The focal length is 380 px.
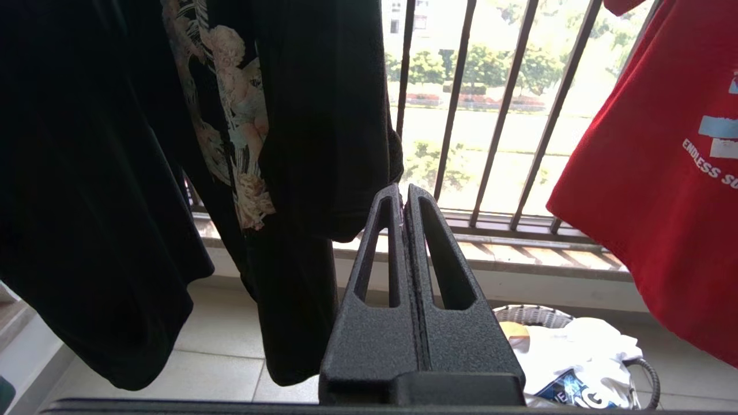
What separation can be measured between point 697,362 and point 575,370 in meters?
0.794

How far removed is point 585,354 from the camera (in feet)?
2.758

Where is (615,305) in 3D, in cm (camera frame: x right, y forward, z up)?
(85.8, 128.8, -32.2)

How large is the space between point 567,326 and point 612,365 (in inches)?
5.05

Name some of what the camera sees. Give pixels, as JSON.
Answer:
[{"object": "pale tiled floor", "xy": [218, 346]}, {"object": "small round white mesh basket", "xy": [527, 315]}]

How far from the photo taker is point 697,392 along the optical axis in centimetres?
115.8

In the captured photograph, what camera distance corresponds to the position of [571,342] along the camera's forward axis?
87.8 cm

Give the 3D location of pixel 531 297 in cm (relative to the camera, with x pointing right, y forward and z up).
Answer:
(56.9, 129.9, -29.7)

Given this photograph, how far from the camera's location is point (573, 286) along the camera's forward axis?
1.242m

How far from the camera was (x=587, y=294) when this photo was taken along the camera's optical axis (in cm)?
126.4

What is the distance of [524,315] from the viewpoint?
3.177 ft

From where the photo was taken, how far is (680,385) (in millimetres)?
1173

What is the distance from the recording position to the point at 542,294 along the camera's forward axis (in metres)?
1.286
